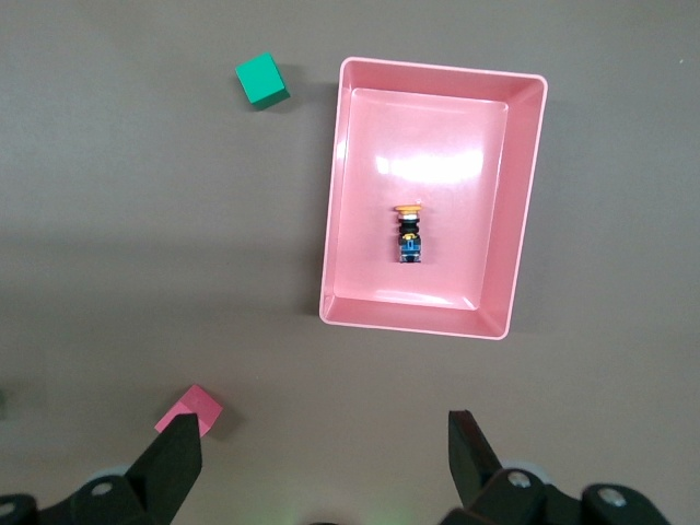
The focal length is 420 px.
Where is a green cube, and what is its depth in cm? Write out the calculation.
Position in the image: (260, 79)
Edge pixels: (252, 60), (272, 104)
Size in pixels = √((272 - 252)² + (104 - 60)²) = 48 px
Real size ≈ 5.9 cm
Depth = focal length × real size / size in pixels = 420 × 5.9 / 48 = 51.6 cm
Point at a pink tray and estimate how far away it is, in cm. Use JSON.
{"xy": [439, 137], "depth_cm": 59.1}
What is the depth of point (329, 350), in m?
0.651
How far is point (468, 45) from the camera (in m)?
0.570
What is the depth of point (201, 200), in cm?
61.7
